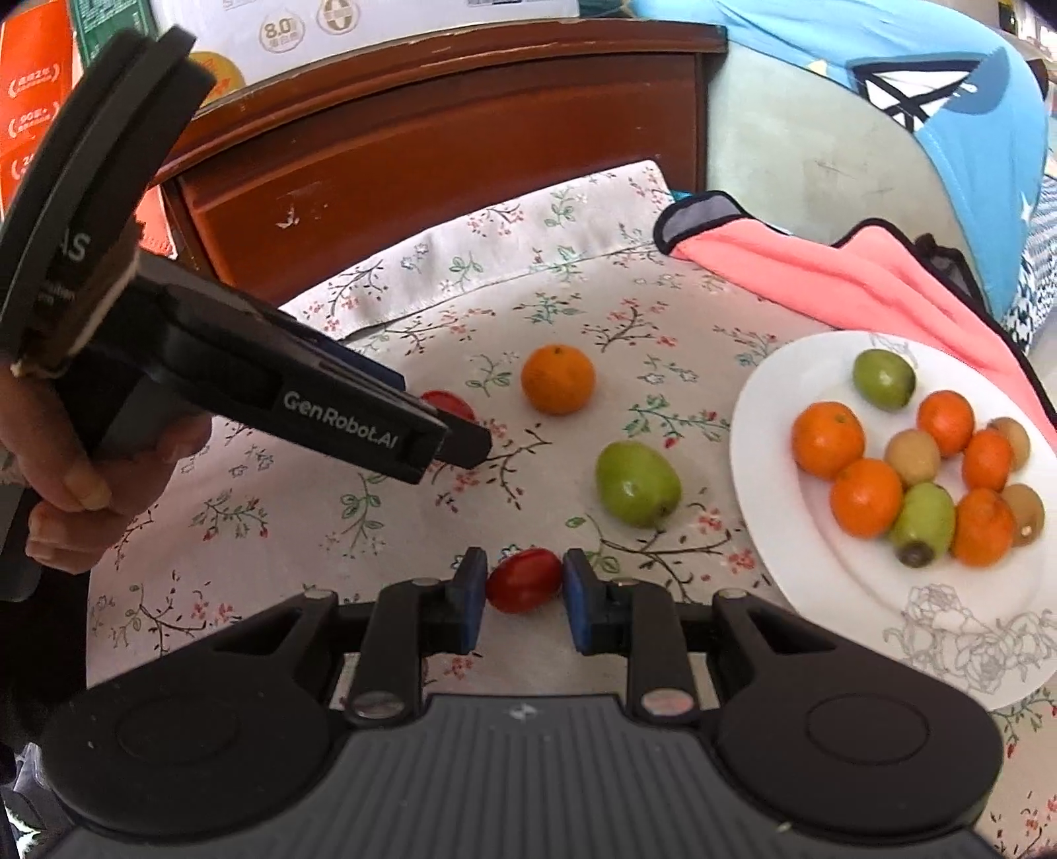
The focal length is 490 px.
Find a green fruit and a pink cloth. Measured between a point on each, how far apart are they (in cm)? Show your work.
Green fruit: at (640, 487), depth ≈ 16.6 cm
Pink cloth: at (864, 285), depth ≈ 23.4 cm
Gap in the image plane ≈ 20.2 cm
Depth gap = 23.4 - 16.6 = 6.8 cm
Distance = sqrt(gap in the image plane^2 + depth gap^2) = sqrt(20.2^2 + 6.8^2) = 21.3 cm
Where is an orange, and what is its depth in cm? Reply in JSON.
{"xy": [827, 431], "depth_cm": 16.3}
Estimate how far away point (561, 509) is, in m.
0.191
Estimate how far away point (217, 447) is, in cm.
25.2
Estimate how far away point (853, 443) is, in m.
0.158
